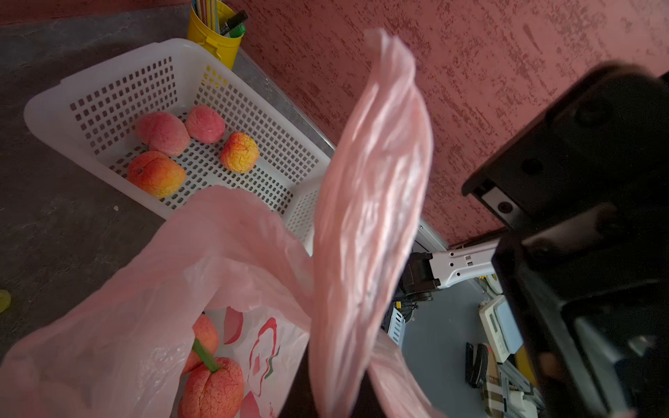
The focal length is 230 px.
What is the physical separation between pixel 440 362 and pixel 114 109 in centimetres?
79.2

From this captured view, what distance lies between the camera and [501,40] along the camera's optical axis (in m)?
0.466

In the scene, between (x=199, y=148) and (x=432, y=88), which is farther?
(x=432, y=88)

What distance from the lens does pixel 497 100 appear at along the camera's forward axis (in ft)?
1.728

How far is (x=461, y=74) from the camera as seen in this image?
52.4 cm

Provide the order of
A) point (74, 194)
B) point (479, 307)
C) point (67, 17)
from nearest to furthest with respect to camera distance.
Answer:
point (74, 194) → point (67, 17) → point (479, 307)

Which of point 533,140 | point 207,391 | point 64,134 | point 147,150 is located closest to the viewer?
point 533,140

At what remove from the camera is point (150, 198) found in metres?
0.271

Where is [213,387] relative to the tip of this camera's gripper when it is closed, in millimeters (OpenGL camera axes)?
(-120, -119, -141)

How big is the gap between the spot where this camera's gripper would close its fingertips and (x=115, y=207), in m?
0.390

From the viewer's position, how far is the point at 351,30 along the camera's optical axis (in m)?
0.556

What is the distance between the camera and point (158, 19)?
0.499 metres

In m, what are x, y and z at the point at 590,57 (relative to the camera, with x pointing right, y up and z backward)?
(0.477, 0.259, -0.434)

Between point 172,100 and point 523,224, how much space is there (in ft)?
1.701

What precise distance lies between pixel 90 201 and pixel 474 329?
936mm

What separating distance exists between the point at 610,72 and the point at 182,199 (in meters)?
0.455

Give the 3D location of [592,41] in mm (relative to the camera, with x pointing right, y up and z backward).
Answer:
(468, 279, -422)

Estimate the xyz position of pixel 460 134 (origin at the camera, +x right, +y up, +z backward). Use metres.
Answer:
(0.327, 0.173, -0.599)

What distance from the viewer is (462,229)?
0.766m

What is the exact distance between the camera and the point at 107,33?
424mm

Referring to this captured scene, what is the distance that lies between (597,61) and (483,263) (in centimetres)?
41.3

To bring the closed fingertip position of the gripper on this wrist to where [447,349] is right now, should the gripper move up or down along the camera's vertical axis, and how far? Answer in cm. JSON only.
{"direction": "down", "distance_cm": 29.8}

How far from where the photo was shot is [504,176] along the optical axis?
97 mm

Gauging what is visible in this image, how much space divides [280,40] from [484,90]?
1.709ft

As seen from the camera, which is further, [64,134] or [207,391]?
[64,134]

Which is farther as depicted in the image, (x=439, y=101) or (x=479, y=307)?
(x=479, y=307)

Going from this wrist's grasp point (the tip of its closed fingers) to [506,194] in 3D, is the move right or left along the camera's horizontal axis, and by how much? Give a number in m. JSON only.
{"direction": "right", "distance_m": 0.076}
